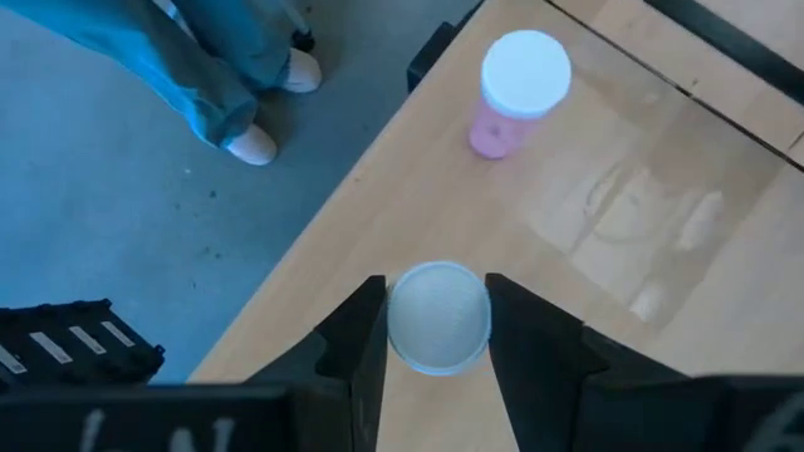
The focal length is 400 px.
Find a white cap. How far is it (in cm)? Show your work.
Position in the image: (525, 75)
Edge pixels: (481, 74), (570, 74)
Apparent size = 570 - 481 = 89 px
Physical size ≈ 2.6 cm
Distance from the camera = focal length · physical size / apparent size = 400 · 2.6 / 89 = 11.7 cm
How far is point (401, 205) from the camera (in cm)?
17.6
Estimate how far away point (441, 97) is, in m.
0.180
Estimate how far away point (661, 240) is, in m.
0.169
